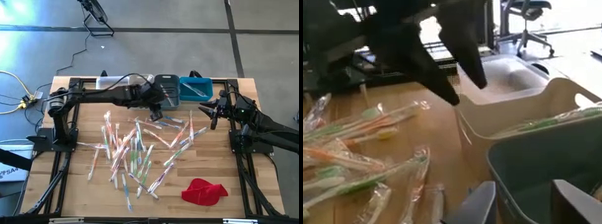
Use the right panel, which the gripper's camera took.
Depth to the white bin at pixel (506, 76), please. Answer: 68.3 centimeters
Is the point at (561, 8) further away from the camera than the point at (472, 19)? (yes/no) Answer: yes
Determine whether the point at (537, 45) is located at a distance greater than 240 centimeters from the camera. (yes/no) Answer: yes
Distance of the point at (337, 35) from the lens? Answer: 24.9 centimeters
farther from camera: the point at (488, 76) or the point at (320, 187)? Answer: the point at (488, 76)
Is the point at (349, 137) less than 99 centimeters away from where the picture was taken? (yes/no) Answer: yes
